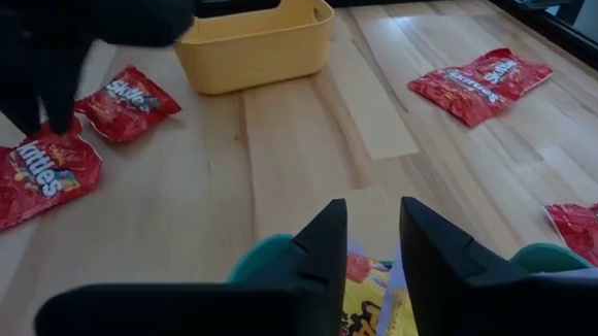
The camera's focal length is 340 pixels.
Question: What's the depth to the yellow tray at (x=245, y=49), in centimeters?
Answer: It's about 29.1 cm away.

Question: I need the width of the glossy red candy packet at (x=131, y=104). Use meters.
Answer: About 0.059 m, judging by the image.

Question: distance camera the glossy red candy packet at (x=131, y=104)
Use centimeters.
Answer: Looks like 27.9 cm.

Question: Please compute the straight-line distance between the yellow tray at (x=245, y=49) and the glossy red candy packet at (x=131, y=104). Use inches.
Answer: I'd say 4.2 in.

